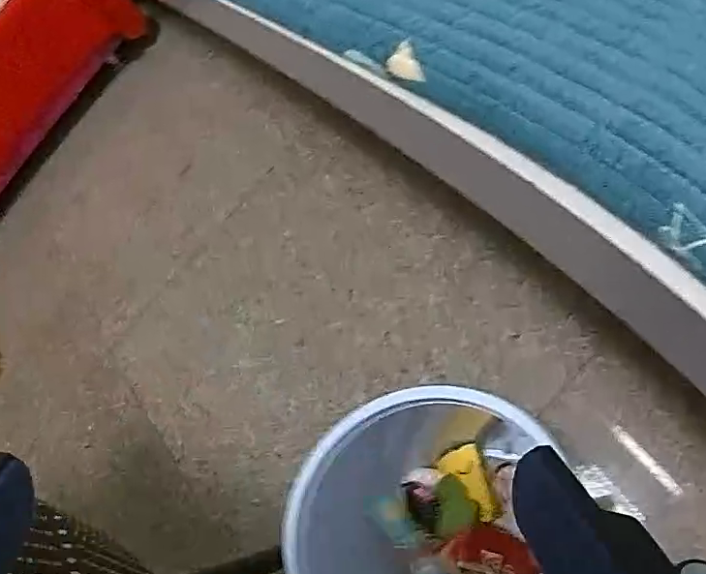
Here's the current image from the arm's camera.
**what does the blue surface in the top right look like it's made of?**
quilted fabric

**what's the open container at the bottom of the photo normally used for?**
it's normally used for holding trash.

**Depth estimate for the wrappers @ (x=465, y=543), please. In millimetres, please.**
It's 597 mm away.

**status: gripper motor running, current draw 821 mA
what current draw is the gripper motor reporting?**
the gripper motor is reporting a current draw of 821 mA.

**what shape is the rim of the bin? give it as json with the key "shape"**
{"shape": "round"}

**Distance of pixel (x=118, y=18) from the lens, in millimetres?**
1187 mm, roughly.

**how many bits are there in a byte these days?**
eight bits

